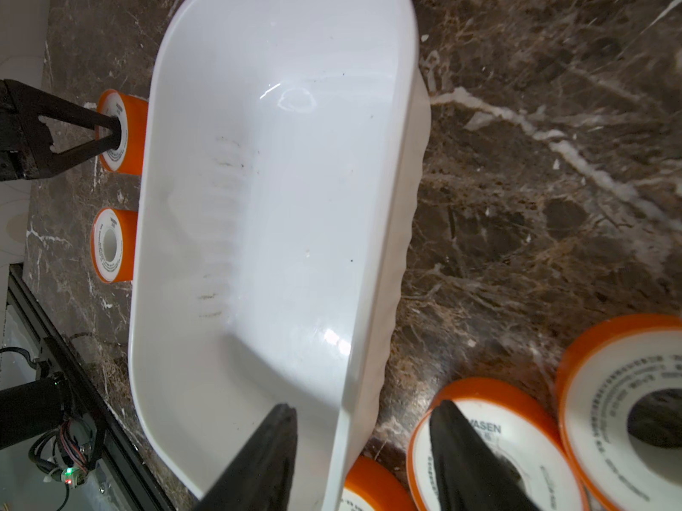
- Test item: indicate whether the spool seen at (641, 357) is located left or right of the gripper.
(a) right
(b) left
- (a)
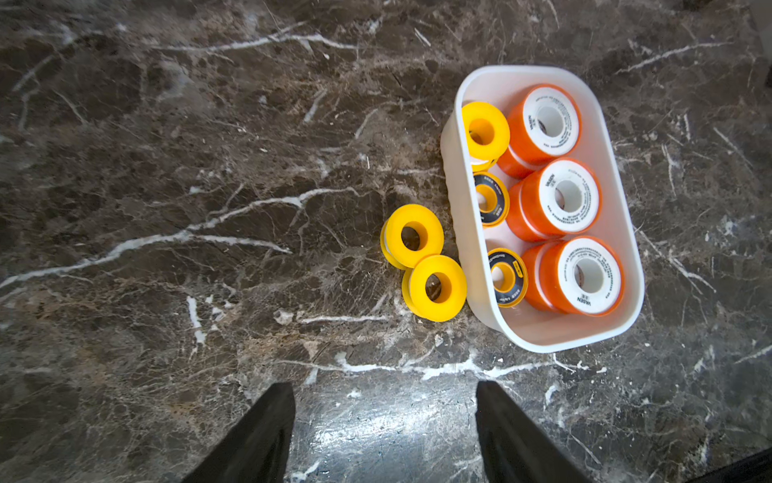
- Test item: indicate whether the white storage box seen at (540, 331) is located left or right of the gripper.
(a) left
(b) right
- (b)
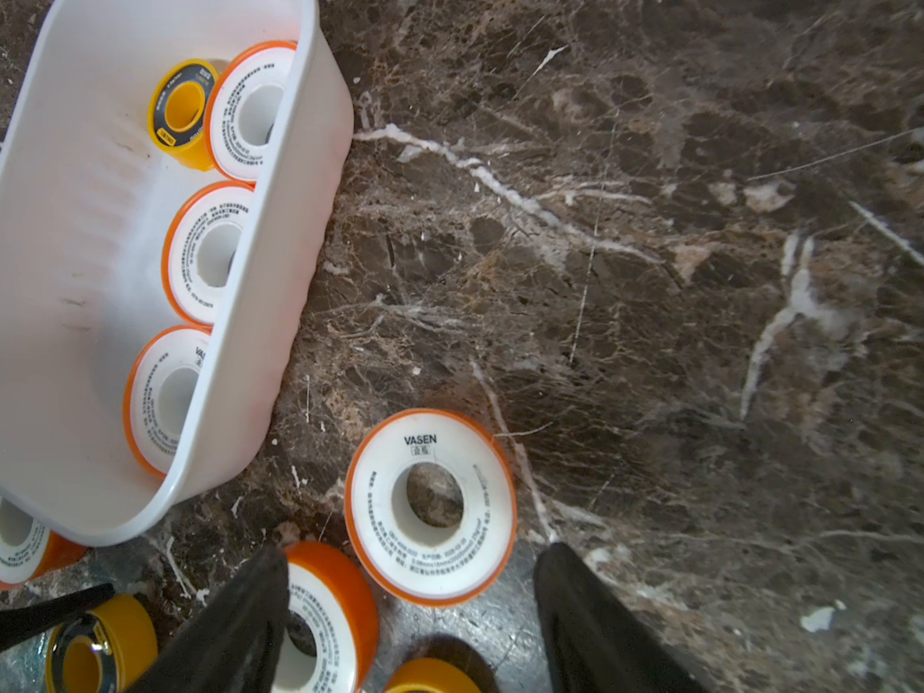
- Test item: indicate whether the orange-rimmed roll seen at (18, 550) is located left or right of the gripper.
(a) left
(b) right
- (a)
